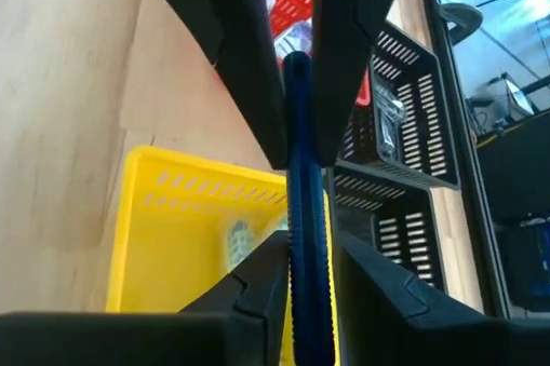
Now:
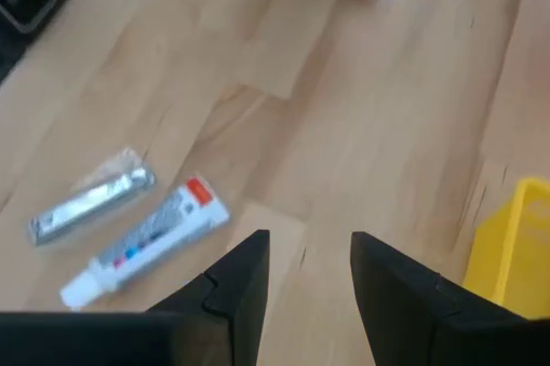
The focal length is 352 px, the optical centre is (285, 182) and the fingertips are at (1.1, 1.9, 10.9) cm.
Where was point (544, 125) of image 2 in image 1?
[185, 86]
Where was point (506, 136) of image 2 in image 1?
[147, 100]
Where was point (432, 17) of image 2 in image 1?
out of view
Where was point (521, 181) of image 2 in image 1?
[129, 154]
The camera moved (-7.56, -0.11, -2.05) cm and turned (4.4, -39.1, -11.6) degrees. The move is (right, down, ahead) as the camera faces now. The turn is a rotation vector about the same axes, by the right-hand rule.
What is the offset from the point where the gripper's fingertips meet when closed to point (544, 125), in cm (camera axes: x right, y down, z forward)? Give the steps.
Same point in image 1: (185, 86)
Lens distortion: small
With the camera's turn undone = (185, 86) rotated by (-4.4, 39.1, 11.6) degrees = (455, 117)
Disparity in x = 455 - 544 = -89 px
Pixels from centre = 455 - 285 = 170 px
Depth = (focal length * move right - pixels from centre * move ahead) / disparity = (352 * (-7.56) - 170 * (-2.05)) / (-89) = (-2661.12 - (-348.5)) / (-89) = -2312.62 / (-89) = 26.0 cm
Right of the camera: about 19.4 cm
Down from the camera: about -4.3 cm
From the fingertips = (right, down, depth) - fingertips = (19.4, -4.3, 26.0) - (1.1, 1.9, 10.9) = (18.3, -6.2, 15.1) cm
Between the fingers? no
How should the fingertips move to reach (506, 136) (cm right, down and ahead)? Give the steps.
Same point in image 1: (147, 100)
Lens distortion: small
With the camera's turn undone = (147, 100) rotated by (-4.4, 39.1, 11.6) degrees = (412, 129)
Disparity in x = 412 - 506 = -94 px
Pixels from centre = 412 - 285 = 127 px
Depth = (focal length * move right - pixels from centre * move ahead) / disparity = (352 * (-7.56) - 127 * (-2.05)) / (-94) = (-2661.12 - (-260.35)) / (-94) = -2400.77 / (-94) = 25.5 cm
Right of the camera: about 16.2 cm
Down from the camera: about -3.4 cm
From the fingertips = (right, down, depth) - fingertips = (16.2, -3.4, 25.5) - (1.1, 1.9, 10.9) = (15.1, -5.3, 14.6) cm
Between the fingers? no
